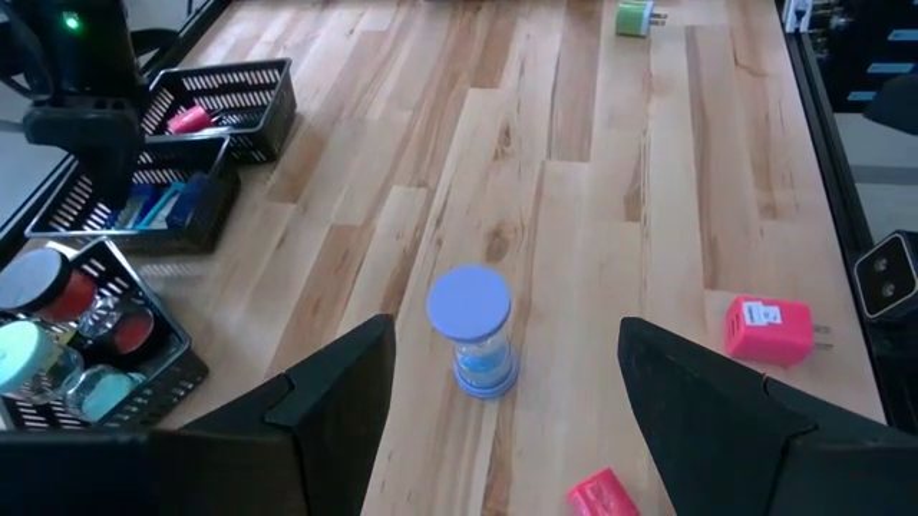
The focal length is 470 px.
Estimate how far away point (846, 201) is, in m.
0.360
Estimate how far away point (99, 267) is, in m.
0.375
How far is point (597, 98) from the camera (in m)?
0.467
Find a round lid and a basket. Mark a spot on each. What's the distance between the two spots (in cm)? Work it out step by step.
Round lid: pixel (469, 301), depth ≈ 24.6 cm
Basket: pixel (244, 91), depth ≈ 51.1 cm
Difference in the image plane ≈ 32.4 cm
Depth difference = 51.1 − 24.6 = 26.5 cm
Distance = √(difference in the image plane² + depth difference²) = √(32.4² + 26.5²) = 41.9 cm
